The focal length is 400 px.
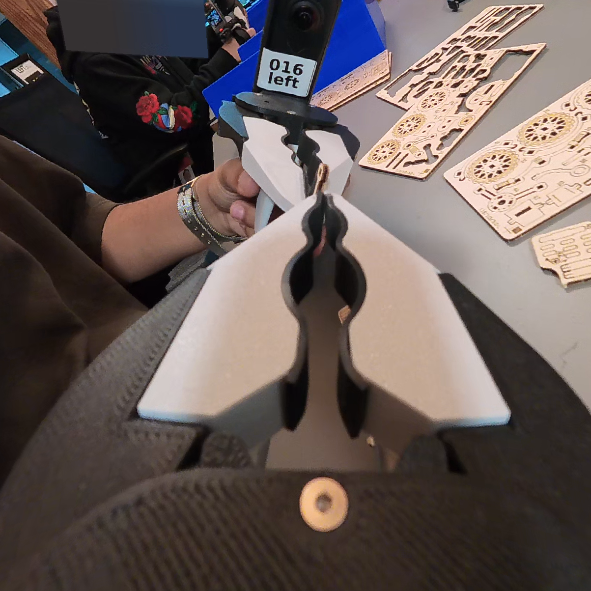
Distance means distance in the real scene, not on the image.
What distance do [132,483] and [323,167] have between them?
14.6cm

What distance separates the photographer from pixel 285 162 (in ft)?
0.613

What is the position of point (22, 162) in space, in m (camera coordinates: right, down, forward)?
(-0.253, -0.128, 0.377)

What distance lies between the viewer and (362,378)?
0.073m

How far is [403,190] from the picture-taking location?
0.295 meters

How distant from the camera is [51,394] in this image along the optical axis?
0.877 feet

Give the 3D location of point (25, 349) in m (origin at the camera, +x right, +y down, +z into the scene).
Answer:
(-0.166, 0.030, 0.271)

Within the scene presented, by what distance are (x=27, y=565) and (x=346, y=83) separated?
572 mm

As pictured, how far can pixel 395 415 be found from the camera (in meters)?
0.071

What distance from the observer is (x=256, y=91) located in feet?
0.909

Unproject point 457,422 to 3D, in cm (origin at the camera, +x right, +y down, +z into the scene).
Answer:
(2.6, 2.0, 6.6)

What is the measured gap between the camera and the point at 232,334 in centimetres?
8.2

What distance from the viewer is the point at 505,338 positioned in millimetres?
77

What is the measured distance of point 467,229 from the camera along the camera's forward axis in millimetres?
233
